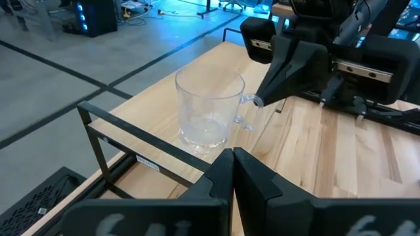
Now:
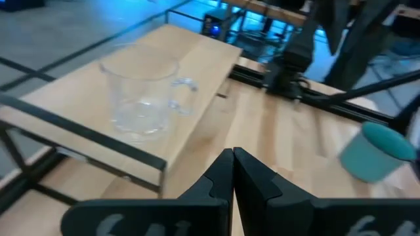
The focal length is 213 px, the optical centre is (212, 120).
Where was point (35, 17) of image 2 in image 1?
[109, 40]
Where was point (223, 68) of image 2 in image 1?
hidden
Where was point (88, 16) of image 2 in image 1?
[150, 36]
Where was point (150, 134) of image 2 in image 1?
[213, 147]
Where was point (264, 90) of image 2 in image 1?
[321, 104]
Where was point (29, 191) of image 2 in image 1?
[106, 191]
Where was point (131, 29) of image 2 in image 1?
[185, 45]
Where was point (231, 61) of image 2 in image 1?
hidden
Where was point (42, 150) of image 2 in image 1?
[119, 155]
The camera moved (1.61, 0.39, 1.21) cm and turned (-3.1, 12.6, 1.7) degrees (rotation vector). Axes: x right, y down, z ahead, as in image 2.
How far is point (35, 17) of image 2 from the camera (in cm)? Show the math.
Same point in image 1: (109, 40)
Lens distortion: small
Without the rotation = (109, 40) rotated by (3.1, -12.6, -1.7) degrees = (36, 17)
Parallax in x = 36 - 35 = 1 px, too small to triangulate
Depth by eye: about 247.1 cm
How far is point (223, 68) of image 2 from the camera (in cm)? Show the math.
Same point in image 1: hidden, so can't triangulate
Depth by eye: about 40.6 cm
